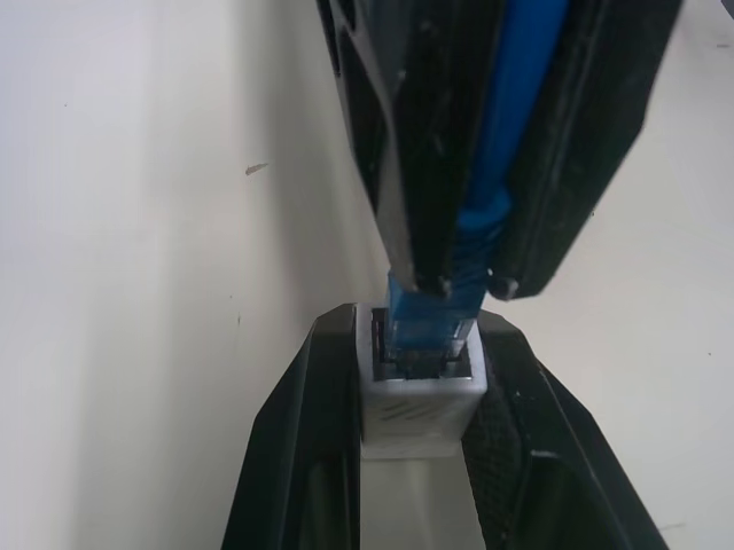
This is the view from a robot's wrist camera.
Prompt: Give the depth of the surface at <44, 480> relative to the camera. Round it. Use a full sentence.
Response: The z-distance from the camera to the surface at <44, 480> is 4 in.

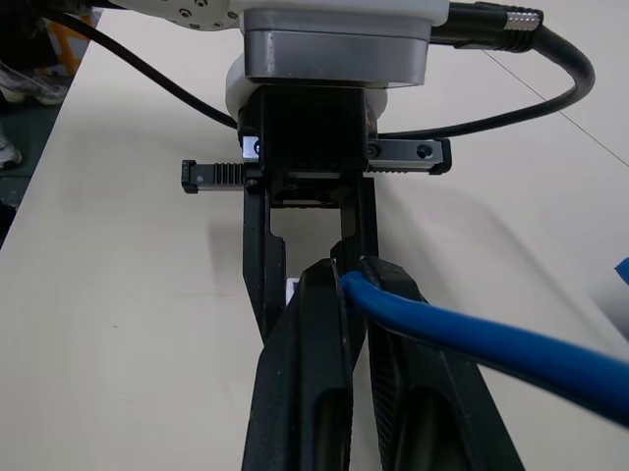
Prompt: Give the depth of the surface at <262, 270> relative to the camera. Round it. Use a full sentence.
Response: The z-distance from the camera to the surface at <262, 270> is 5 in.

